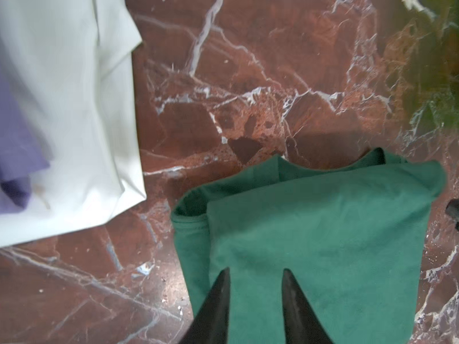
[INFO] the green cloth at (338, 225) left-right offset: right 0.072 metres
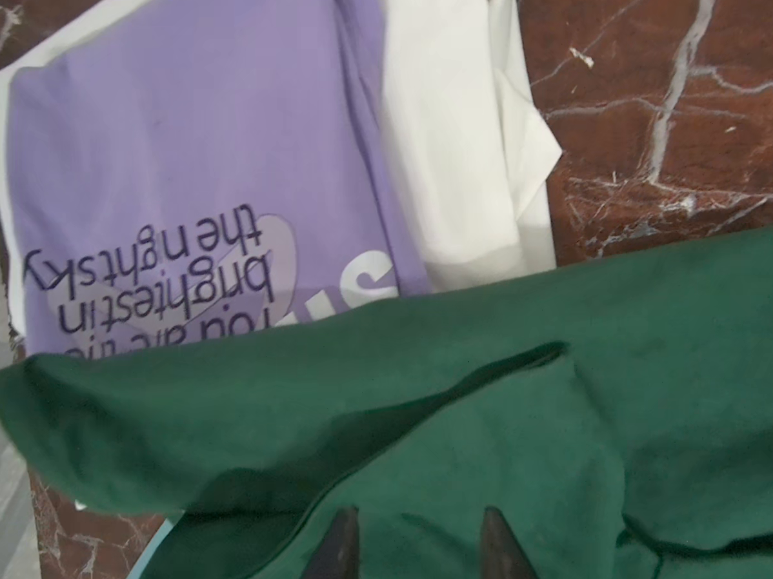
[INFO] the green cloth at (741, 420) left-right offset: right 0.127 metres
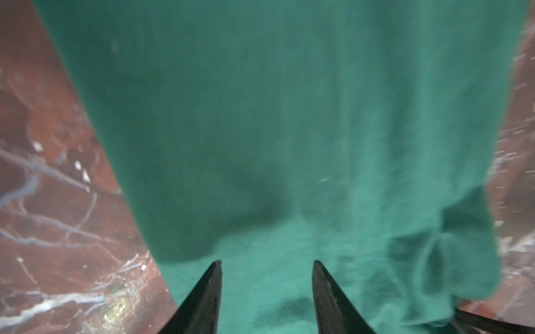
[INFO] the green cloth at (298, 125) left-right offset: right 0.017 metres
